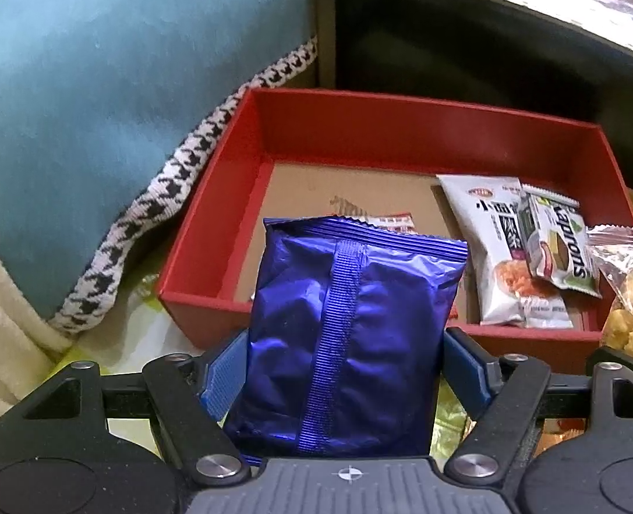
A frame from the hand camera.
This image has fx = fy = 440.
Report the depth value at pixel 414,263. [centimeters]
Around 14.8 cm.

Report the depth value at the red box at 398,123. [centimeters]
Around 31.7 cm.

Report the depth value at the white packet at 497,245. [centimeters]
Around 27.0 cm.

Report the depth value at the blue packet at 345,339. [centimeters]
Around 14.1 cm.

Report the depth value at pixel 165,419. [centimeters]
Around 7.5 cm.

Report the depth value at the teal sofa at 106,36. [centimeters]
Around 22.4 cm.

